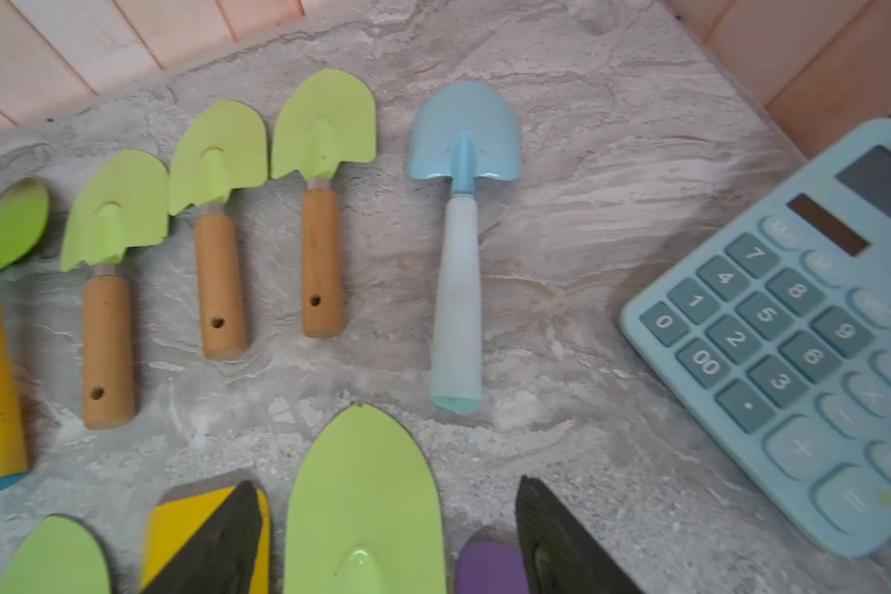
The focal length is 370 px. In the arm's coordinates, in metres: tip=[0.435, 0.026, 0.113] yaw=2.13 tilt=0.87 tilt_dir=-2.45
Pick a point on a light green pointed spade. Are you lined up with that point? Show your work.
Light green pointed spade: pixel (364, 550)
Spot straight below the gripper: (423, 482)
Offset right in the image ≈ -0.027 m
Offset up in the image ≈ -0.026 m
Image right, in the arm's axes = (cos(yaw), sin(yaw)) = (cos(2.13), sin(2.13)) = (-0.531, 0.848)
Image up, in the arm's axes = (-sin(yaw), cos(yaw)) = (-0.848, -0.531)
Move = offset right * image right + offset up * image up = -0.027 * (-0.531, 0.848) + (-0.026) * (-0.848, -0.531) = (0.036, -0.009) m
Goal = tip + move = (0.435, 0.026) + (0.036, -0.009) = (0.471, 0.017) m
Length of the move = sqrt(0.036^2 + (-0.009)^2) = 0.037 m
Lined up (within 0.02 m)? 0.037 >= 0.02, so no
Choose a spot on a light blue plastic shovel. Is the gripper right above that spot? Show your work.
Light blue plastic shovel: pixel (464, 136)
Spot straight below the gripper: (423, 482)
Offset right in the image ≈ 0.031 m
Offset up in the image ≈ 0.174 m
Image right, in the arm's axes = (cos(yaw), sin(yaw)) = (cos(2.13), sin(2.13)) = (-0.531, 0.848)
Image up, in the arm's axes = (-sin(yaw), cos(yaw)) = (-0.848, -0.531)
Move = offset right * image right + offset up * image up = 0.031 * (-0.531, 0.848) + 0.174 * (-0.848, -0.531) = (-0.164, -0.066) m
Goal = tip + move = (0.435, 0.026) + (-0.164, -0.066) = (0.271, -0.040) m
Length of the move = sqrt((-0.164)^2 + (-0.066)^2) = 0.177 m
Lined up (within 0.02 m)? 0.177 >= 0.02, so no
